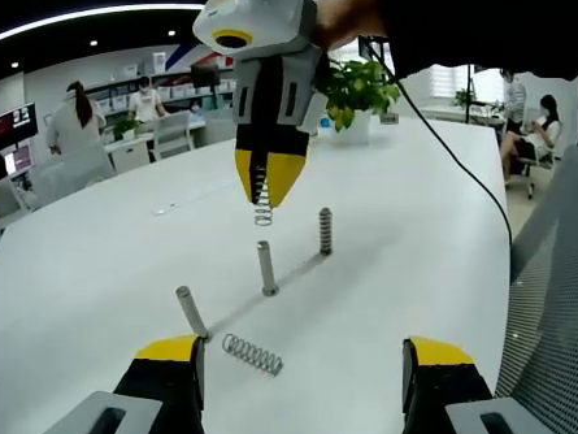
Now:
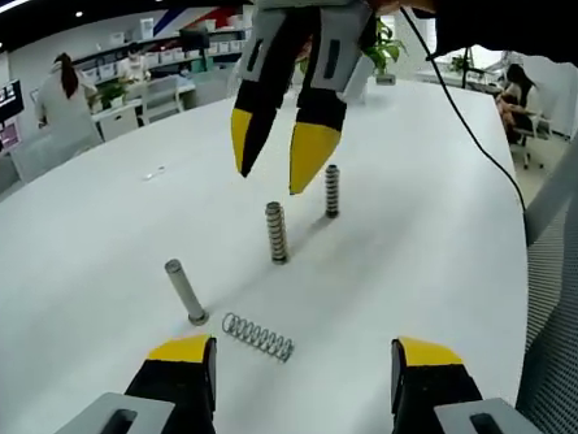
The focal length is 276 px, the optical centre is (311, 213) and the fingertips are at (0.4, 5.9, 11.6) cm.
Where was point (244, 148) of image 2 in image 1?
[250, 182]
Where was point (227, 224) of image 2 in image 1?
[229, 258]
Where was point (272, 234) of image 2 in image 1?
[263, 268]
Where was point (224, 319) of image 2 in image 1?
[224, 339]
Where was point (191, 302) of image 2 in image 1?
[197, 323]
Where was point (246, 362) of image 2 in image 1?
[243, 377]
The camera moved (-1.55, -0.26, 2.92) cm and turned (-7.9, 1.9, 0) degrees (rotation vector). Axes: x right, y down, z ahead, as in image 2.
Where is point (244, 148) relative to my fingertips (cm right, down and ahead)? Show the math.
In image 1: (250, 182)
Lens distortion: small
Without the rotation = (250, 182) rotated by (7.9, -1.9, 0) degrees = (239, 142)
Parallax in y = 142 − 148 = -6 px, too small to triangulate
Estimated depth ≈ 18.5 cm
Right of the camera ≈ -4.6 cm
Down from the camera ≈ -4.5 cm
From the fingertips = (right, down, depth) − fingertips = (-4.6, -4.5, 18.5) − (0.4, 5.9, 11.6) = (-5.0, -10.4, 6.9) cm
Between the fingers? no
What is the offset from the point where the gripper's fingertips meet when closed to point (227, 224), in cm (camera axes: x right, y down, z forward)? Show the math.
In image 1: (229, 258)
Lens distortion: small
Without the rotation = (229, 258) rotated by (7.9, -1.9, 0) degrees = (220, 220)
Parallax in x = 220 − 227 = -7 px, too small to triangulate
Estimated depth ≈ 30.3 cm
Right of the camera ≈ -9.4 cm
Down from the camera ≈ 1.2 cm
From the fingertips = (right, down, depth) − fingertips = (-9.4, 1.2, 30.3) − (0.4, 5.9, 11.6) = (-9.8, -4.7, 18.7) cm
Between the fingers? no
